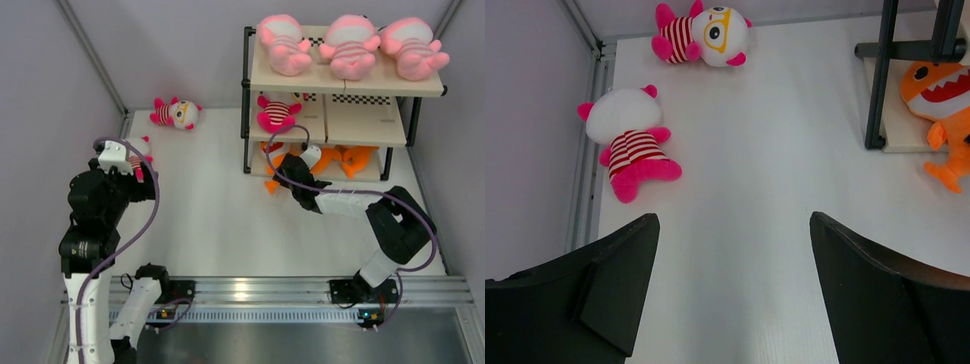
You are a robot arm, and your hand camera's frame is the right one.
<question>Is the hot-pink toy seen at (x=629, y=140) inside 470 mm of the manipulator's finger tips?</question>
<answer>Yes.</answer>
